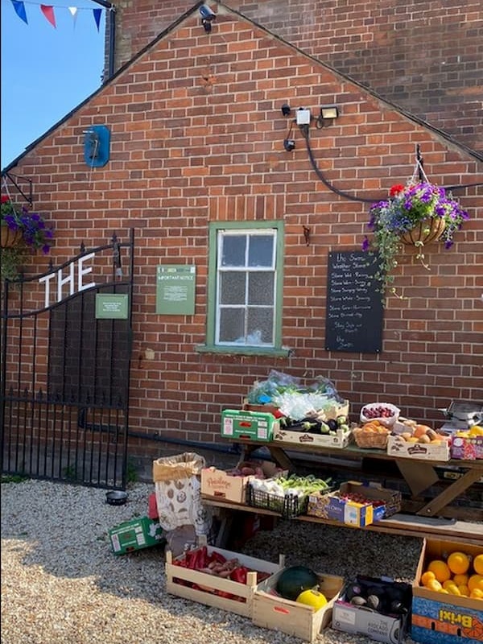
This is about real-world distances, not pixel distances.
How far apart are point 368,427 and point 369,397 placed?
5.02 feet

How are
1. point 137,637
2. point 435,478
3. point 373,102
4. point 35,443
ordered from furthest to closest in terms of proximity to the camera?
point 35,443, point 373,102, point 435,478, point 137,637

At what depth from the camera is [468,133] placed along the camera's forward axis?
354 inches

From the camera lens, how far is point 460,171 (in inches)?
244

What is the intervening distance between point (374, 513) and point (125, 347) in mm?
3780

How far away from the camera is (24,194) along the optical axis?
8008 mm

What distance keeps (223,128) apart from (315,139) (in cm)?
106

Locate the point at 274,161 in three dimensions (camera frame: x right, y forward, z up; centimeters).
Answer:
(34, 696, 169)

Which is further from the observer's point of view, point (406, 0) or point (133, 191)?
point (406, 0)

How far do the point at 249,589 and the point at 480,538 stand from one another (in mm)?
1577

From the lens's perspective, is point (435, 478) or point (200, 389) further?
point (200, 389)

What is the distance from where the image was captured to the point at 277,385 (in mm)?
5984

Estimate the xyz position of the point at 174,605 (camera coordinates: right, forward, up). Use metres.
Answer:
(-0.45, 4.44, -1.91)

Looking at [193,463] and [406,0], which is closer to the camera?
[193,463]

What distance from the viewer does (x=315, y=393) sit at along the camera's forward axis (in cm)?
582

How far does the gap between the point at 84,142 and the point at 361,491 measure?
16.9 feet

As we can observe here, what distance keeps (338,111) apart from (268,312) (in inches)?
85.5

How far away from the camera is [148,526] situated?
5340 mm

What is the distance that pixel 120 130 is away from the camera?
762 cm

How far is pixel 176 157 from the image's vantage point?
737 cm

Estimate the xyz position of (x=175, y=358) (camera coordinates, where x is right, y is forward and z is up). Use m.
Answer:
(-0.72, 7.28, -0.40)

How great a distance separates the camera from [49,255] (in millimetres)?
7887

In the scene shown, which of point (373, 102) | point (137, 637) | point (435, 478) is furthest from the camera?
point (373, 102)
